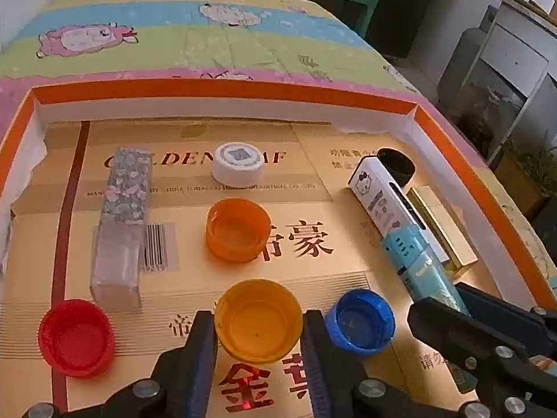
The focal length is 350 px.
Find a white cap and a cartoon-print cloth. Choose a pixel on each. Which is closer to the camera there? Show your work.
White cap: pixel (237, 161), depth ≈ 19.4 cm
Cartoon-print cloth: pixel (148, 31), depth ≈ 34.3 cm
Comparison: 19.4 < 34.3
Closer to the camera: white cap
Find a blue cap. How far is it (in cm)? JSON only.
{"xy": [361, 319], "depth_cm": 15.5}
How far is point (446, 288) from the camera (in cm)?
14.0
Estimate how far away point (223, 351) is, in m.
0.139
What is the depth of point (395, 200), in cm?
18.3
